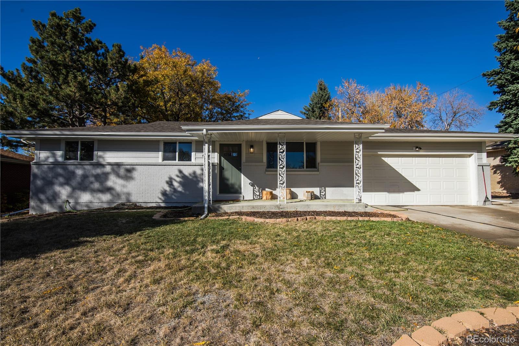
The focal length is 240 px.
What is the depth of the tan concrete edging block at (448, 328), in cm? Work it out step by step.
Opposite edges: (431, 325), (466, 330)
Real size ≈ 29.2 cm
Size in pixels = √((466 − 431)² + (330 − 325)²) = 35 px
Distance from the camera = focal length × real size ÷ size in pixels = 240 × 29.2 ÷ 35 = 200.2 cm
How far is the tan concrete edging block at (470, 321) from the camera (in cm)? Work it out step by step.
Opposite edges: (450, 316), (489, 326)
Real size ≈ 33.5 cm
Size in pixels = √((489 − 450)² + (326 − 316)²) = 40 px
Distance from the camera = focal length × real size ÷ size in pixels = 240 × 33.5 ÷ 40 = 201.0 cm
